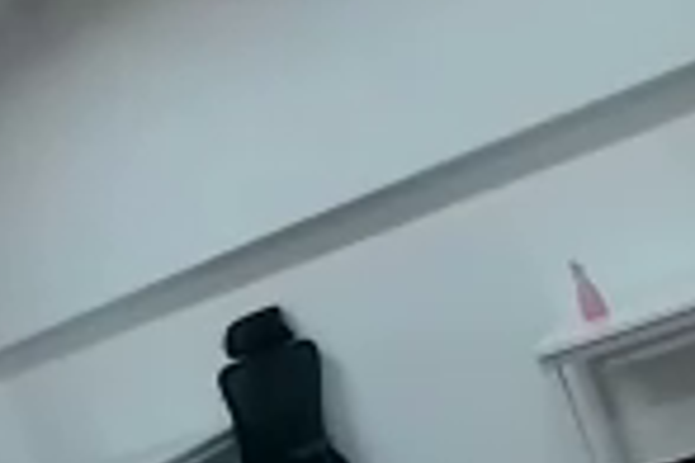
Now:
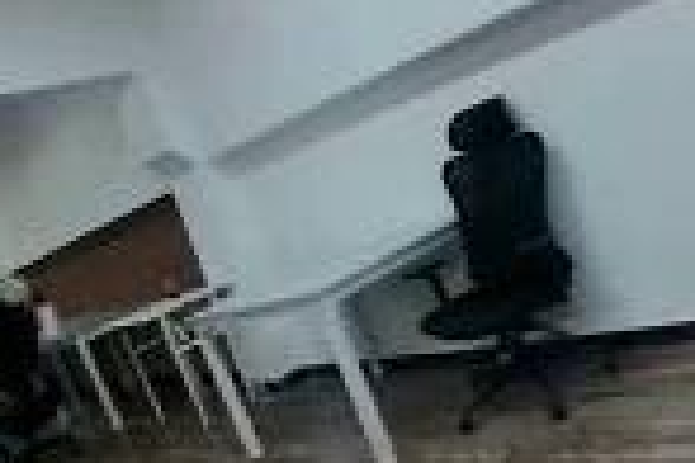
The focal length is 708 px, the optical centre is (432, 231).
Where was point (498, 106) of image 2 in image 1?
[275, 314]
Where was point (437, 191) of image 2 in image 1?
[212, 398]
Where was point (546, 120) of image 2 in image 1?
[319, 329]
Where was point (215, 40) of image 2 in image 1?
out of view
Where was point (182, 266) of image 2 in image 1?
out of view
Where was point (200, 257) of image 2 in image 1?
out of view
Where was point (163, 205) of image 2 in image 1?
out of view
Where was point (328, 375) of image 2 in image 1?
out of view
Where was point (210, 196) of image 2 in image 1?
out of view
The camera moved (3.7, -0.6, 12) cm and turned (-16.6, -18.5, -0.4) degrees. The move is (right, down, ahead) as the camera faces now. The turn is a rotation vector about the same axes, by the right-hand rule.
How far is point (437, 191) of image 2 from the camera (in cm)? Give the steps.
Match in image 1: (212, 398)
Lens distortion: too large to triangulate
Depth ≈ 296.5 cm
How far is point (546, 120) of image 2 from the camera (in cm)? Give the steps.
Match in image 1: (319, 329)
Lens distortion: small
Without the rotation = (319, 329) rotated by (16.6, 18.5, 0.4) degrees = (551, 121)
Shift in x = 551 - 546 = 5 px, too small to triangulate
Depth ≈ 255.3 cm
